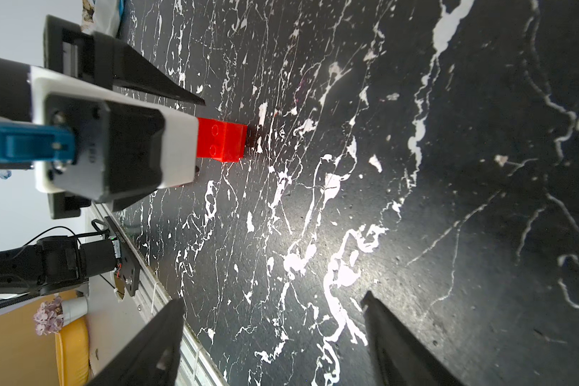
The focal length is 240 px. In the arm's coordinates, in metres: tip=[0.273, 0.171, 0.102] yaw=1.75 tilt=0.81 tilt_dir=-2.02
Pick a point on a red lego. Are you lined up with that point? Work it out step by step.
Red lego: at (223, 141)
Where the gripper would land if lowered straight down: (363, 253)
Error right in the picture ≈ -0.107 m
Error up in the picture ≈ 0.075 m
Picture right, in the arm's axes = (cos(yaw), sin(yaw)) = (cos(1.75), sin(1.75)) = (-0.178, 0.984)
Picture up, in the arm's axes = (-sin(yaw), cos(yaw)) = (-0.984, -0.178)
Move = error right * picture right + error up * picture up = -0.107 * (-0.178, 0.984) + 0.075 * (-0.984, -0.178) = (-0.055, -0.119) m
New position = tip + move = (0.273, 0.171) + (-0.055, -0.119) = (0.218, 0.052) m
Distance to move = sqrt((-0.055)^2 + (-0.119)^2) = 0.131 m
Lined up (within 0.02 m)? 0.131 >= 0.02, so no
